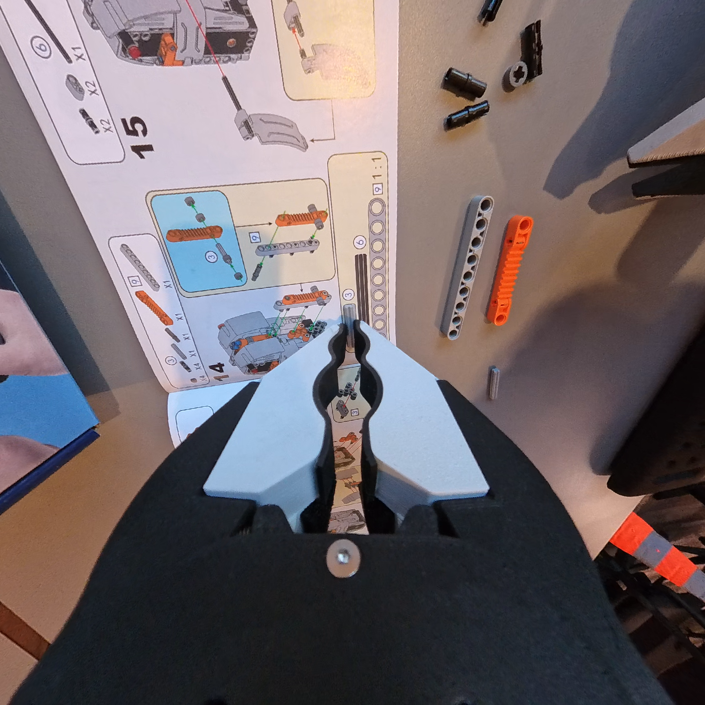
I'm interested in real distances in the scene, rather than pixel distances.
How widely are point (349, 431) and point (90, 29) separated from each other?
0.611 ft

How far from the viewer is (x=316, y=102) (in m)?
0.109

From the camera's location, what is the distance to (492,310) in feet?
0.539

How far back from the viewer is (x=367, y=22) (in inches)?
4.01

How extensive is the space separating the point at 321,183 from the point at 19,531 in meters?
0.276

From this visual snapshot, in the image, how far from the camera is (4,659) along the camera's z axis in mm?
251

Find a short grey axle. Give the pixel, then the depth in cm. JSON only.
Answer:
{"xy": [494, 383], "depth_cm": 19.3}

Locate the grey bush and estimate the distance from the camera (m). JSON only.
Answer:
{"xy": [517, 76], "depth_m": 0.116}

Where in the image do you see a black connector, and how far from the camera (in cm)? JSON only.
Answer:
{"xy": [532, 46], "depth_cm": 11.0}

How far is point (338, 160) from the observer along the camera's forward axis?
11.9 centimetres

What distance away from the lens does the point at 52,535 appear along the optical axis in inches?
7.58

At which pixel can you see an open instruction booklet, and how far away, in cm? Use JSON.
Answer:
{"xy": [228, 152], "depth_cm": 11.1}

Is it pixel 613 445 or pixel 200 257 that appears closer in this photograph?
pixel 200 257

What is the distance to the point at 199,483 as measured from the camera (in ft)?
0.218

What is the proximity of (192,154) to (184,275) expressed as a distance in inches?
1.80

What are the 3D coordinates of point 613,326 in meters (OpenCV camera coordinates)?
(0.170, -0.017, 0.193)

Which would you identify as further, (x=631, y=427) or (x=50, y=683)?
(x=631, y=427)

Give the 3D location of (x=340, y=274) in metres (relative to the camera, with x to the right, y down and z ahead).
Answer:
(-0.006, -0.037, 0.139)

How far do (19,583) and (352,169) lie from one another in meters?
0.347

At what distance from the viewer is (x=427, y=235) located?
5.61 inches

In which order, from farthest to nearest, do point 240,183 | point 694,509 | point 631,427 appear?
point 694,509
point 631,427
point 240,183
